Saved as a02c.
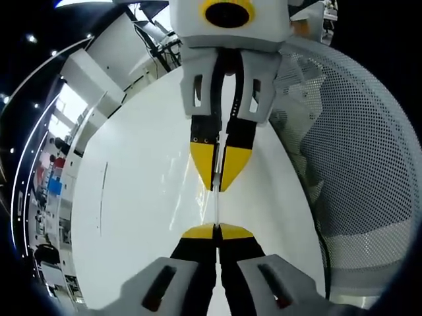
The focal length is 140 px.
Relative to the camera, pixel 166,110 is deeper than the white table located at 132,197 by 11.5 cm.
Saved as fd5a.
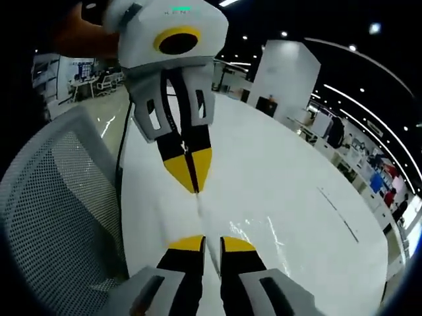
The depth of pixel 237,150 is 44.4 cm.
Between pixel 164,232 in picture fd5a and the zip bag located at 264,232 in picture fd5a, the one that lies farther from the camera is the zip bag located at 264,232 in picture fd5a.
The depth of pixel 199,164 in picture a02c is 13.4 cm.
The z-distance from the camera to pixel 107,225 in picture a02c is 31.5 cm.
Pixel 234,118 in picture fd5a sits 75.6 cm from the camera.
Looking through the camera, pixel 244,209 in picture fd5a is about 25.9 cm away.
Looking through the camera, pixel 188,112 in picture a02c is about 12.1 cm away.
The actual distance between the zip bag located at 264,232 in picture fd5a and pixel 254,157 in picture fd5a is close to 27.0 cm.
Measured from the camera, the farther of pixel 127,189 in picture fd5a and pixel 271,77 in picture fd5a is pixel 271,77 in picture fd5a.
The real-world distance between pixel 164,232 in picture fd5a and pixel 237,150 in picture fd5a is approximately 33.8 cm.
